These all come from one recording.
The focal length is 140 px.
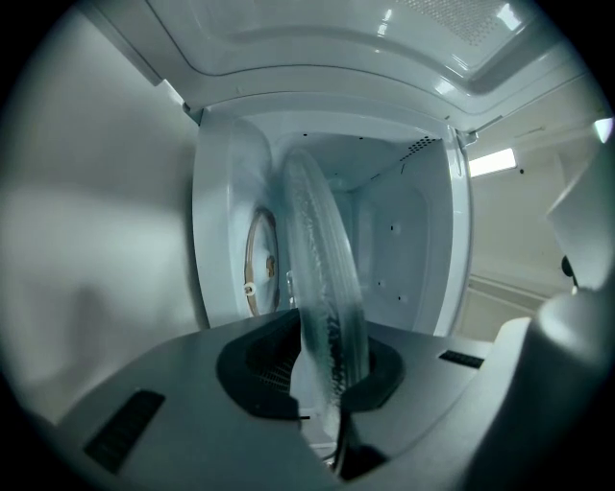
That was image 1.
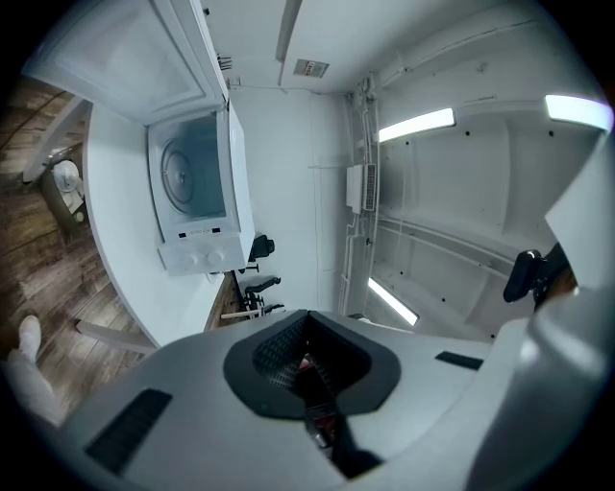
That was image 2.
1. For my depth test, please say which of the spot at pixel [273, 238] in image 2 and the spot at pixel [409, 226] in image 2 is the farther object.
The spot at pixel [273, 238] in image 2
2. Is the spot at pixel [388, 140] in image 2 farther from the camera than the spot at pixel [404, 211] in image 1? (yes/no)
Yes
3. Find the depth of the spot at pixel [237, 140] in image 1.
3.1 inches
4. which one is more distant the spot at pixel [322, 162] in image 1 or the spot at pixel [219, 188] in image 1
The spot at pixel [322, 162] in image 1
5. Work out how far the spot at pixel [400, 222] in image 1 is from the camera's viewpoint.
7.2 inches
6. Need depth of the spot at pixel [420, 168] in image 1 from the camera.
4.6 inches
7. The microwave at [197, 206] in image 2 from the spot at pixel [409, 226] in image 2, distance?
115.3 inches
